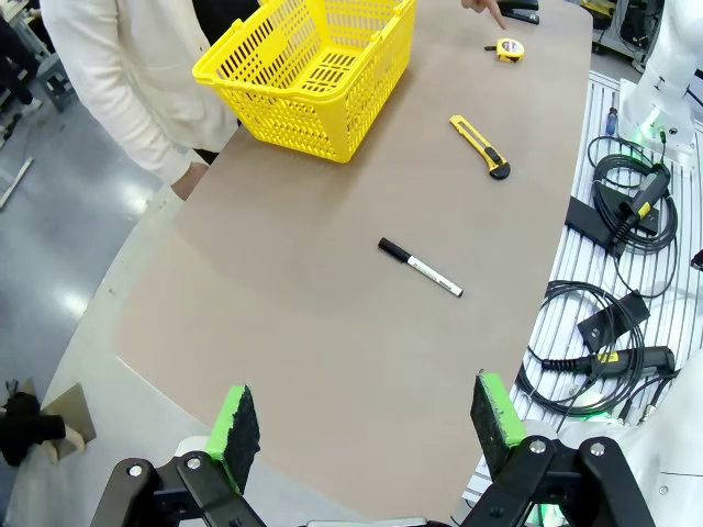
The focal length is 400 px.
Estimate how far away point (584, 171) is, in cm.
72.5
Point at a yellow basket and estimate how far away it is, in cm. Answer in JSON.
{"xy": [309, 70], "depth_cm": 72.7}
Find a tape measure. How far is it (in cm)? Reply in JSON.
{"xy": [509, 49], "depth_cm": 67.7}
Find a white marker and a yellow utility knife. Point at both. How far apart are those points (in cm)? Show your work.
White marker: at (401, 255), depth ≈ 54.9 cm
Yellow utility knife: at (499, 167), depth ≈ 57.8 cm
Offset across the image ≈ 21.3 cm
Depth offset = 57.8 − 54.9 = 2.9 cm
Total distance = √(offset across the image² + depth offset²) = √(21.3² + 2.9²) = 21.5 cm
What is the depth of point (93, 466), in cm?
133.9
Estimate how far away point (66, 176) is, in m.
2.109
